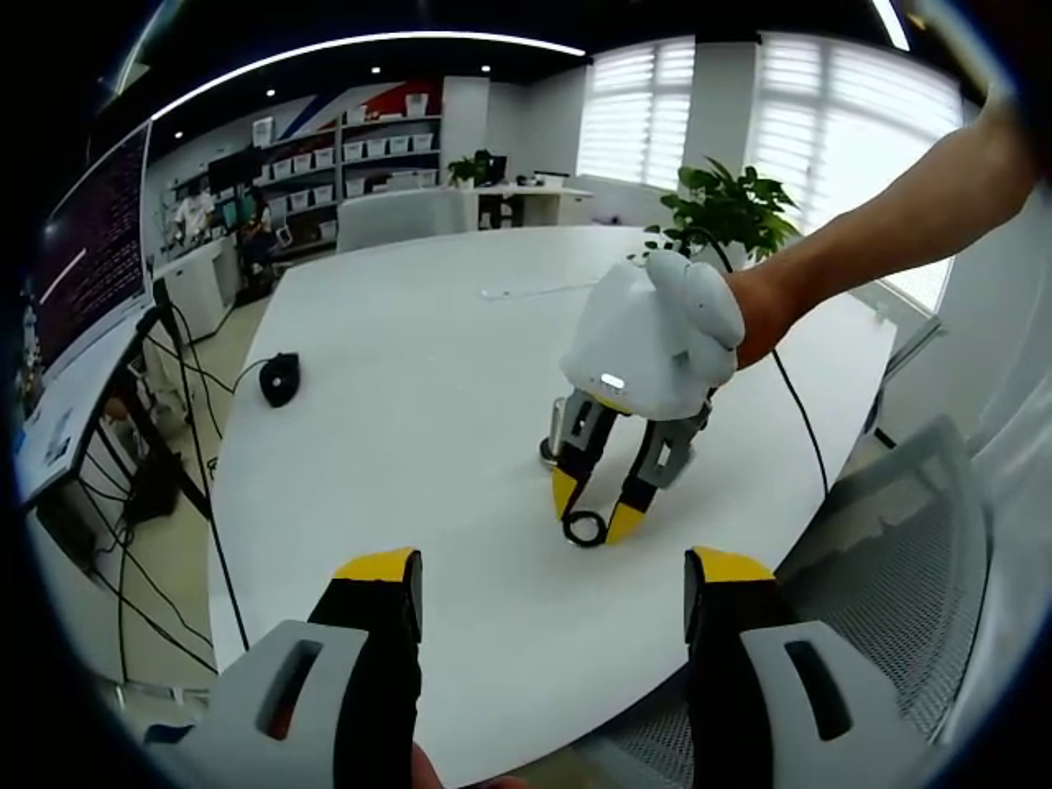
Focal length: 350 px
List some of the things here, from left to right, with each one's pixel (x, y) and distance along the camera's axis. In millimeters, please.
1. black computer mouse: [280, 377]; 346 mm
2. white storage bin: [322, 194]; 2814 mm
3. white storage bin: [398, 145]; 2984 mm
4. green potted plant: [466, 171]; 2462 mm
5. green potted plant: [742, 214]; 735 mm

